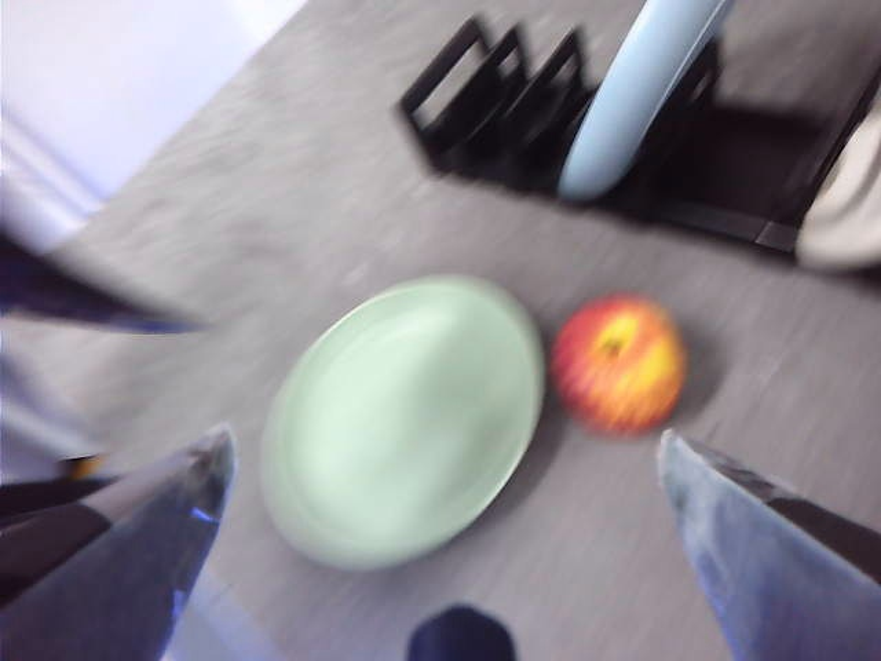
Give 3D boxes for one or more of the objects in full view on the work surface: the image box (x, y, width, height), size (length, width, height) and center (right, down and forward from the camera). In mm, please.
1. light green plate: [263, 277, 281, 292]; [219, 200, 24]; [-36, 54, 440] mm

